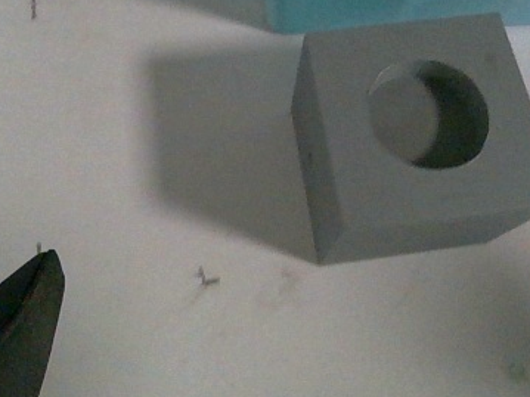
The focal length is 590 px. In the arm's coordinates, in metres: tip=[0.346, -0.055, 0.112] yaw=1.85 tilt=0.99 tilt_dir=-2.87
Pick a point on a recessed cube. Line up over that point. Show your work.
Recessed cube: at (424, 154)
Where the gripper would land: (243, 367)
Error right in the image ≈ 0.075 m
Error up in the image ≈ 0.079 m
Image right, in the arm's axes = (cos(yaw), sin(yaw)) = (cos(1.85), sin(1.85)) = (-0.276, 0.961)
Image up, in the arm's axes = (-sin(yaw), cos(yaw)) = (-0.961, -0.276)
Move = error right * image right + error up * image up = 0.075 * (-0.276, 0.961) + 0.079 * (-0.961, -0.276) = (-0.097, 0.050) m
Goal = tip + move = (0.346, -0.055) + (-0.097, 0.050) = (0.249, -0.005) m
Distance to move = sqrt((-0.097)^2 + 0.050^2) = 0.109 m
Lined up already (within 0.02 m)? 0.109 >= 0.02, so no
